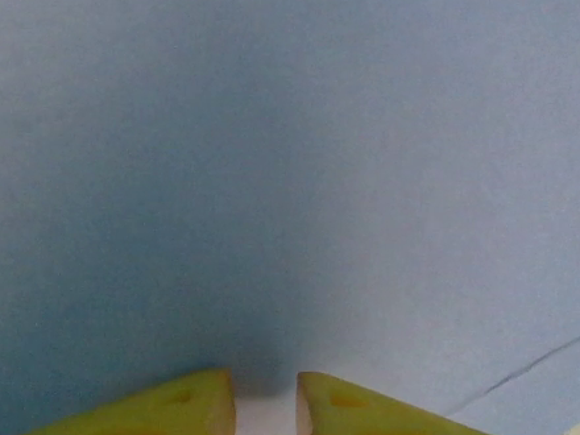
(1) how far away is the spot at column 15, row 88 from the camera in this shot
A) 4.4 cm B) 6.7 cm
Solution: B
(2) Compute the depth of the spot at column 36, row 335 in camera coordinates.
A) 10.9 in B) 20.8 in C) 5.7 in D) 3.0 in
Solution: D
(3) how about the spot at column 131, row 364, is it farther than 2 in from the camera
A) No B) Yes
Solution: B
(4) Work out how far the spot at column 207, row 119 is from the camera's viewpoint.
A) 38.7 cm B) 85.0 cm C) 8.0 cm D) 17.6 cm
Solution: C
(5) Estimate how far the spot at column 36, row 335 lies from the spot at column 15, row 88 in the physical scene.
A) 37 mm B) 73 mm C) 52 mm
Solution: A
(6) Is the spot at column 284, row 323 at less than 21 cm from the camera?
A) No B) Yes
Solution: B
